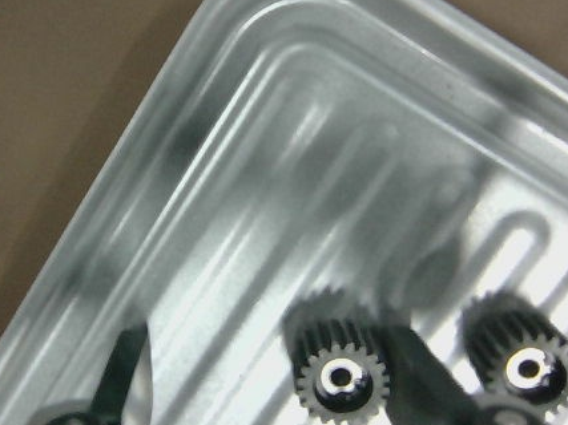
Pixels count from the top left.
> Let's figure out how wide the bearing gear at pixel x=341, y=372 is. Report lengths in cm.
2.0
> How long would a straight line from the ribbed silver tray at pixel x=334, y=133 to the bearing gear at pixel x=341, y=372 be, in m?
0.055
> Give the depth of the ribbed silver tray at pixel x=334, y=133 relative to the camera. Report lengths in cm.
14.0
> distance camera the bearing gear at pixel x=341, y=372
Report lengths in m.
0.141
